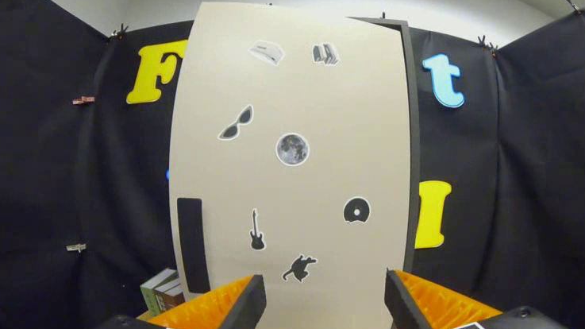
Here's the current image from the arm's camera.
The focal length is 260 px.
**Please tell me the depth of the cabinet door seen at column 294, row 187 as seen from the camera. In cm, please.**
approximately 32.4 centimeters

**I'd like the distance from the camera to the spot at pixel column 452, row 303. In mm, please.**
approximately 85 millimeters

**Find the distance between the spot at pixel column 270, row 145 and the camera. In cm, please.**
approximately 32.2 centimeters

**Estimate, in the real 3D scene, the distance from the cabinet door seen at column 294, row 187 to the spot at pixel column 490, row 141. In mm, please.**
approximately 887 millimeters

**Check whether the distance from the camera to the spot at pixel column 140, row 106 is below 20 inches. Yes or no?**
no

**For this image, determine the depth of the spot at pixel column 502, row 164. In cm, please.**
approximately 76.2 centimeters

